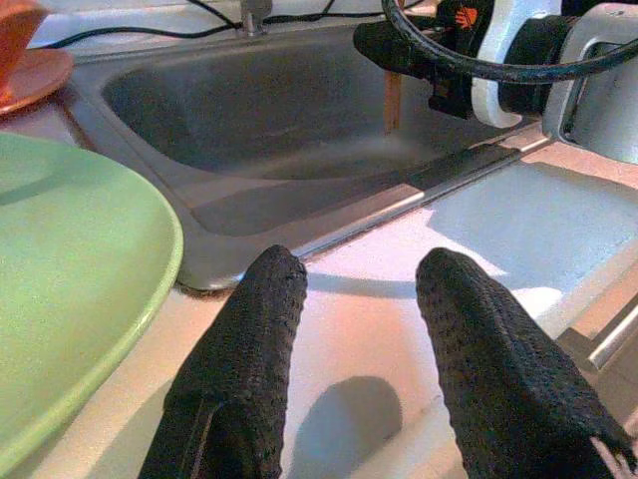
<question>Distance from camera: which is greater, the surface at (231,63) or the surface at (372,363)?</question>
<answer>the surface at (231,63)</answer>
<question>Note to self: check how much farther the surface at (199,96) is from the camera than the surface at (450,318). [millimetres]</question>
<answer>392 millimetres</answer>
<question>How far from the surface at (323,426) is the surface at (141,55) in millimetres?</question>
<answer>466 millimetres</answer>
<question>Say the depth of the surface at (141,55). [millimetres]</question>
<answer>440 millimetres</answer>
<question>closer one? the surface at (220,203) / the surface at (323,426)</question>
<answer>the surface at (323,426)</answer>
<question>What's the as-the-crow-flies distance from the surface at (372,363) to the surface at (450,318) in millimetres?</question>
<answer>45 millimetres</answer>
